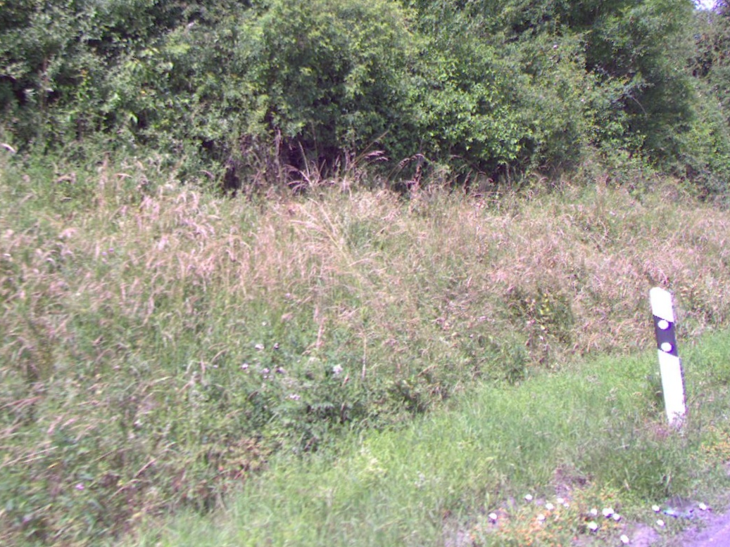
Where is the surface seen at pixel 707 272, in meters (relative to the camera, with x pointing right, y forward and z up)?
(4.74, 10.48, 0.04)

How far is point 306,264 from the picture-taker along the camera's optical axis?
6.05m

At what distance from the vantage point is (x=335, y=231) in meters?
7.33

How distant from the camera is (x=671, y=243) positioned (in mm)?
12751

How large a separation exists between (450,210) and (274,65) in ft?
9.89

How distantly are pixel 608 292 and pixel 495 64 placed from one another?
168 inches

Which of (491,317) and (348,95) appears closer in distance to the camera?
(491,317)

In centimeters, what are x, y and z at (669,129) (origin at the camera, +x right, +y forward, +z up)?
(673, 1628, 314)

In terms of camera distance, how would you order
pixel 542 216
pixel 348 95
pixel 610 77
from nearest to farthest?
pixel 348 95 < pixel 542 216 < pixel 610 77

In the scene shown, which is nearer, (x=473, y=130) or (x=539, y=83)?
(x=473, y=130)

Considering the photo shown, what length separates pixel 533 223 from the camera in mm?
10385

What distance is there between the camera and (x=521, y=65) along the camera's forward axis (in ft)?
44.4

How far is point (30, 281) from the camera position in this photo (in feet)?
14.5

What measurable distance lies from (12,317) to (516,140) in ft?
31.5

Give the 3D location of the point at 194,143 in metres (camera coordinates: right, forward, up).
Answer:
(-2.20, 8.73, 1.61)

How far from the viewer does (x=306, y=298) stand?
5.72 metres

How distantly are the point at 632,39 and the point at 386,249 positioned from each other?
10755 millimetres

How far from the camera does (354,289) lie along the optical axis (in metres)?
6.15

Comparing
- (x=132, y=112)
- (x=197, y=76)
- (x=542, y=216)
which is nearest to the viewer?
(x=132, y=112)

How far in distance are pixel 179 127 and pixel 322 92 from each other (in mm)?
2378

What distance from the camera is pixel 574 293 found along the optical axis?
8.10 meters

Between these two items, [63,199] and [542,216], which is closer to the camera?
[63,199]

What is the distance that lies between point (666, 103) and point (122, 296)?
15.9 metres
